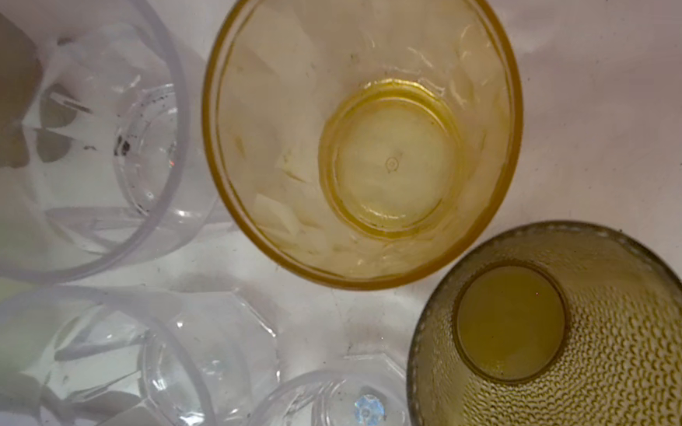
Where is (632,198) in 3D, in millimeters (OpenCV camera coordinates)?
(123, -6, 209)

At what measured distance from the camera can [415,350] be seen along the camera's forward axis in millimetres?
130

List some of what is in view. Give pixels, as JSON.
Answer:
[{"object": "olive-brown glass", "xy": [558, 383]}]

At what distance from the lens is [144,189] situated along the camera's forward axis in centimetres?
24.7

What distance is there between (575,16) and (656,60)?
0.038m

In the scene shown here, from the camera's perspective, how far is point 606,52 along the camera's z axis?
0.701 feet

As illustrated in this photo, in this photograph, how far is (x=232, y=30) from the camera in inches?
5.85

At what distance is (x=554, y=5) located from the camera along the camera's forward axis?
219mm

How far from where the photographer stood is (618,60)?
0.213 m

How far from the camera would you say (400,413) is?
22.4 cm

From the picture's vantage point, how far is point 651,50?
0.210 m

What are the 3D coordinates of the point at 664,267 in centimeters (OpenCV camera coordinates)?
(8.1, 1.2, 12.0)
